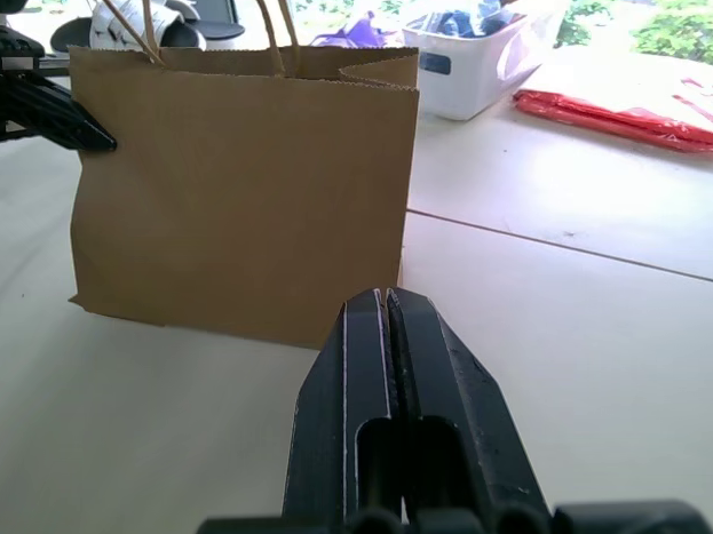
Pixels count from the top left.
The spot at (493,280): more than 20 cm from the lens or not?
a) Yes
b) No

a

